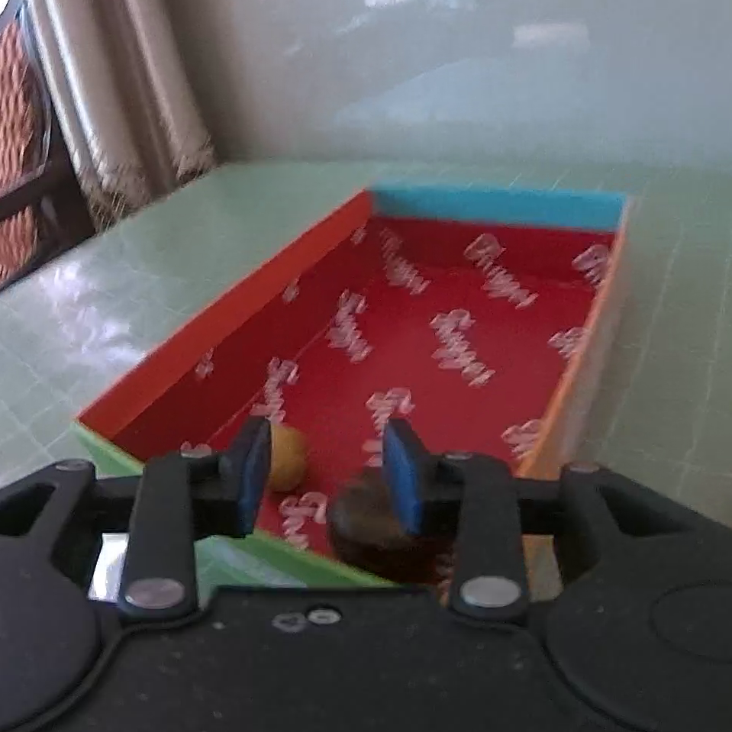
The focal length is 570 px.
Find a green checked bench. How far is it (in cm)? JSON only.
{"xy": [720, 312], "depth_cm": 24.4}
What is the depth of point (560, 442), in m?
0.17
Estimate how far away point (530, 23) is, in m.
0.43
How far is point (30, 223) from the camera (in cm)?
85.7
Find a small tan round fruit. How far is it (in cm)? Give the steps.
Pixel: (287, 459)
Endpoints: (286, 494), (291, 427)
Apparent size = √((291 - 286)² + (494 - 427)²) = 67 px
Actual size ≈ 2.7 cm
Distance from the camera = focal length · actual size / apparent size = 570 · 2.7 / 67 = 23.0 cm
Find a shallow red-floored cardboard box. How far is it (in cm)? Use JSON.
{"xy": [453, 312], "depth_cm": 30.6}
